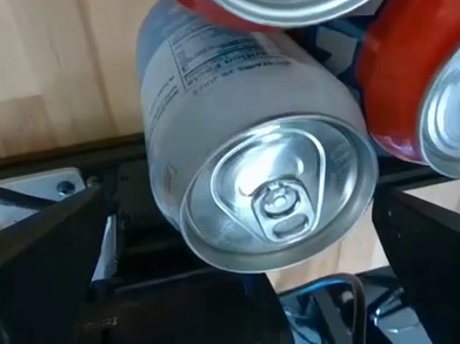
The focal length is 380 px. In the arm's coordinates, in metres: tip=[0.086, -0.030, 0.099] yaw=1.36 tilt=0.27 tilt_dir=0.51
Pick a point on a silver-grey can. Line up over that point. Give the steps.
Silver-grey can: pixel (258, 175)
Going straight down, the gripper lands at: (243, 202)
Offset right in the picture ~ 0.001 m
Offset up in the picture ~ 0.016 m
Picture right, in the arm's axes = (cos(yaw), sin(yaw)) = (cos(1.36), sin(1.36)) = (0.209, 0.978)
Picture up, in the arm's axes = (-sin(yaw), cos(yaw)) = (-0.978, 0.209)
Move = offset right * picture right + offset up * picture up = 0.001 * (0.209, 0.978) + 0.016 * (-0.978, 0.209) = (-0.015, 0.004) m
Goal = tip + move = (0.086, -0.030) + (-0.015, 0.004) = (0.071, -0.026) m
Length of the move = sqrt((-0.015)**2 + 0.004**2) = 0.016 m
Lined up before moving (within 0.02 m)? 0.016 < 0.02, so yes
